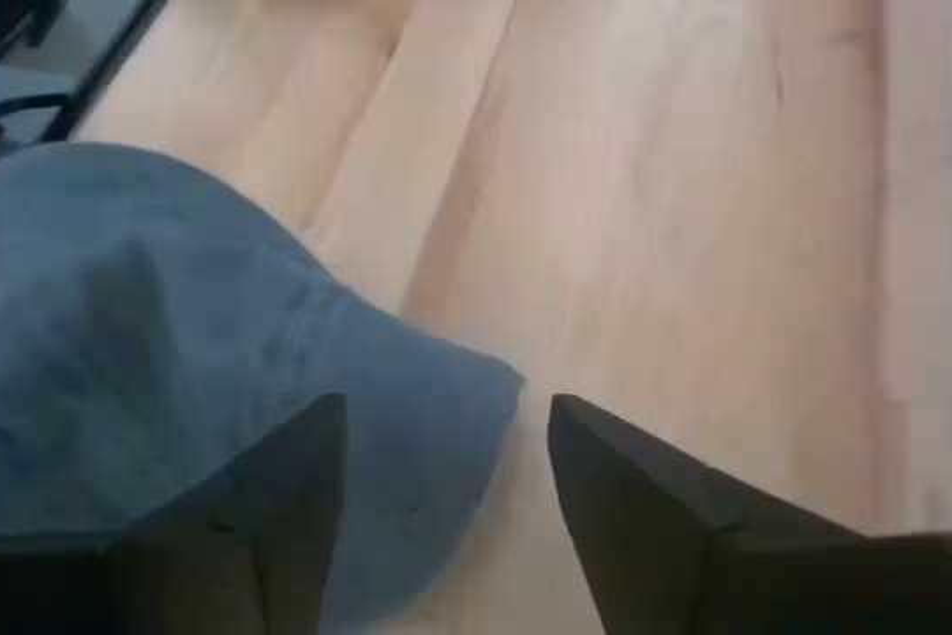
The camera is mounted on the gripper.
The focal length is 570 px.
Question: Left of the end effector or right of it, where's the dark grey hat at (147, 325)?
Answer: left

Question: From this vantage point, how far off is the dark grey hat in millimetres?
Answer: 158

